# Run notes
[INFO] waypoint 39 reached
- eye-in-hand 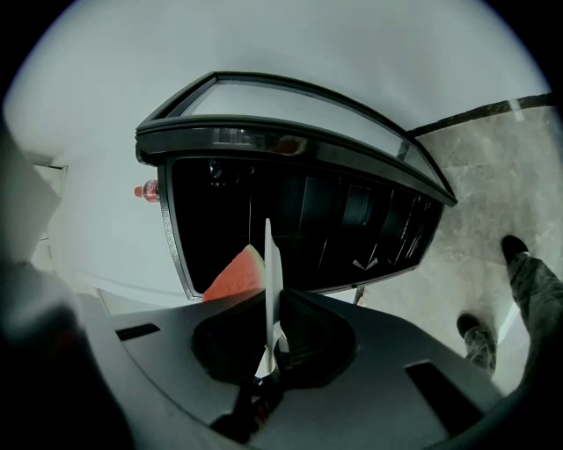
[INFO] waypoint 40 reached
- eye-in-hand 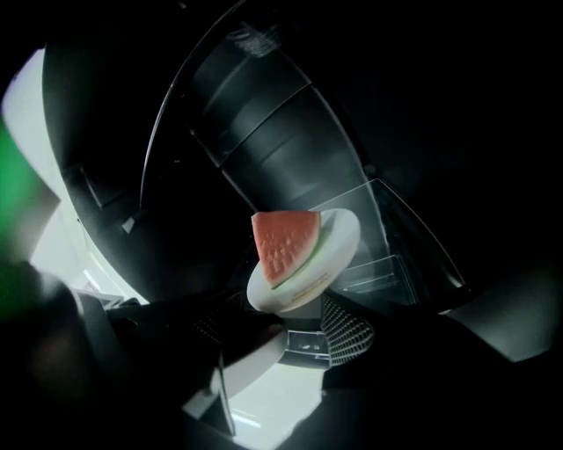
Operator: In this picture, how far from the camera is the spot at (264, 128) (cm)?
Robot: It's roughly 24.4 centimeters from the lens.
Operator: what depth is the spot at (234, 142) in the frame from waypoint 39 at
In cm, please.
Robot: 17.4 centimeters.
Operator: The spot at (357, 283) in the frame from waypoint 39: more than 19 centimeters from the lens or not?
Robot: yes
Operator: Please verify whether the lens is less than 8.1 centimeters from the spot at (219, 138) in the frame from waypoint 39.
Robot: no
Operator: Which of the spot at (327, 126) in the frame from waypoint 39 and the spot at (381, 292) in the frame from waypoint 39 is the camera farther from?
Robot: The farther one is the spot at (381, 292) in the frame from waypoint 39.
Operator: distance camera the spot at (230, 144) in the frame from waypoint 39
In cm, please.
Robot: It's 17.4 centimeters away.
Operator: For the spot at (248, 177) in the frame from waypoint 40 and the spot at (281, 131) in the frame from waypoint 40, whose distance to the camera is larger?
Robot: That would be the spot at (248, 177) in the frame from waypoint 40.
